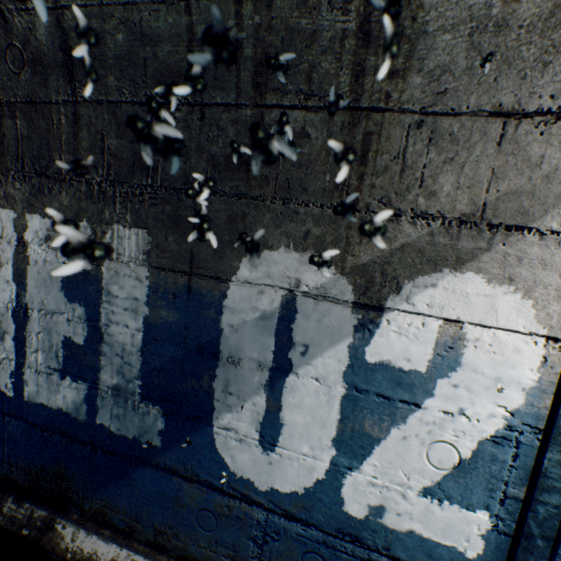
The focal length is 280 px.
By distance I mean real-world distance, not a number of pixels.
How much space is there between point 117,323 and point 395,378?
1.25 metres

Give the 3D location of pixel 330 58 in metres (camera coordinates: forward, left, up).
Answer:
(0.94, -0.17, 0.75)

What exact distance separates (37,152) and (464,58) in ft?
5.90

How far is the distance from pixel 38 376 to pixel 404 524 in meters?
1.87

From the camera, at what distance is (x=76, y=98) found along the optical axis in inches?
48.8

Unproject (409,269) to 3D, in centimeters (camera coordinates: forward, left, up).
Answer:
(99, -46, 4)

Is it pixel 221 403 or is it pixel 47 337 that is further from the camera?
pixel 47 337

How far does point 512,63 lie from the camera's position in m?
0.82

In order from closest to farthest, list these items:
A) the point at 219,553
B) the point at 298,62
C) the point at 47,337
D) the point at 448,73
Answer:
1. the point at 448,73
2. the point at 298,62
3. the point at 219,553
4. the point at 47,337

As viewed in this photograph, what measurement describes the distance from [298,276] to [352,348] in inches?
13.5

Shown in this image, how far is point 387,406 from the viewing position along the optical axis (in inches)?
41.5

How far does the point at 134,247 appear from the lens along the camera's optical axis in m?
1.27

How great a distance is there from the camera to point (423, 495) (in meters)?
1.05

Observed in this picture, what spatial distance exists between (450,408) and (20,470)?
2.28 meters

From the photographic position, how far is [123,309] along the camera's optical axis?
51.8 inches

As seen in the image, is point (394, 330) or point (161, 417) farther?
point (161, 417)

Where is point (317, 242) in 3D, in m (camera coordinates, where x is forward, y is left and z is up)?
(1.06, -0.14, 0.14)

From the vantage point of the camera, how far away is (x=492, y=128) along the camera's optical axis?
88 centimetres

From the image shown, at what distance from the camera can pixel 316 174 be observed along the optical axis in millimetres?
1033

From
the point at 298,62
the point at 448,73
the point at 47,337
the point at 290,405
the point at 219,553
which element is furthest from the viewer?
the point at 47,337

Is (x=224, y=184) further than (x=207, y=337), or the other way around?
(x=207, y=337)

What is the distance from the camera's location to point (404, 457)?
1.06 meters

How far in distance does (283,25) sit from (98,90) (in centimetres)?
83
